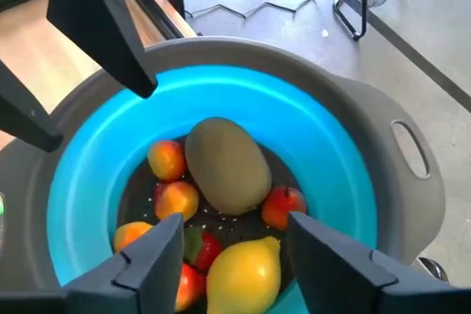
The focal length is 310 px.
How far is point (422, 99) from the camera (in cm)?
145.8
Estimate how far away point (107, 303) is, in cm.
4.4
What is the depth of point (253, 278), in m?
0.174
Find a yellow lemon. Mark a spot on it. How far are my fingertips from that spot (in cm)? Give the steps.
Where the fingertips would meet: at (241, 221), depth ≈ 10.9 cm
Yellow lemon: at (244, 274), depth ≈ 17.6 cm
Forward = object depth - fingertip depth = 17.6 - 10.9 = 6.7 cm
Right of the fingertips ≈ 0.9 cm
Down from the fingertips ≈ 4.2 cm
Distance = √(forward² + right² + down²) = √(6.7² + 0.9² + 4.2²) = 8.0 cm
